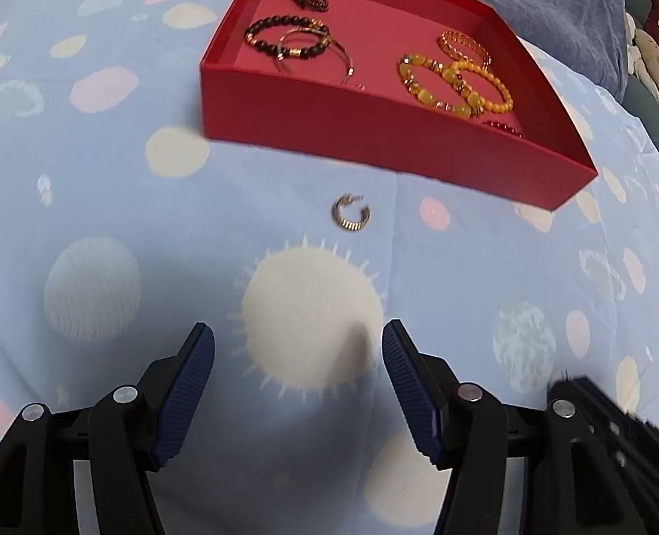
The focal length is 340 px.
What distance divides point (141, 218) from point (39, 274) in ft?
0.186

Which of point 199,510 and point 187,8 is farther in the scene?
point 187,8

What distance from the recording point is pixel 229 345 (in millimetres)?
127

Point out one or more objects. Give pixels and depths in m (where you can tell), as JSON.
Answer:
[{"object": "red box", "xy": [385, 148], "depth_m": 0.164}, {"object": "gold chain", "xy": [463, 43]}]

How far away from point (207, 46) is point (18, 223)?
0.169 meters

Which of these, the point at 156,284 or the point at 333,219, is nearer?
the point at 156,284

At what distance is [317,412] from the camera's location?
12.6 centimetres

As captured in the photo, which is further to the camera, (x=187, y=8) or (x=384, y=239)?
(x=187, y=8)

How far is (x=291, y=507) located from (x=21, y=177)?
20.5cm

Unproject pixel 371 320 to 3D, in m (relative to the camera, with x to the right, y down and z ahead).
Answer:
(0.018, 0.023, 0.146)

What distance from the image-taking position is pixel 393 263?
15.9 centimetres

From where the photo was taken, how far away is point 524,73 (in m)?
0.229

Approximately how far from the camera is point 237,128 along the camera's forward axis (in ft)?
0.497

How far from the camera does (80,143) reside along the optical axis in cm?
13.8

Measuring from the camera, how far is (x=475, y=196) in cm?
19.2

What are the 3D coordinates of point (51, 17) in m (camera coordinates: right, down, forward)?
(-0.255, -0.229, 0.170)

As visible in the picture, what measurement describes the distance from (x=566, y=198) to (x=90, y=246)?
0.282 metres

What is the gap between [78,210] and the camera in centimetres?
12.7
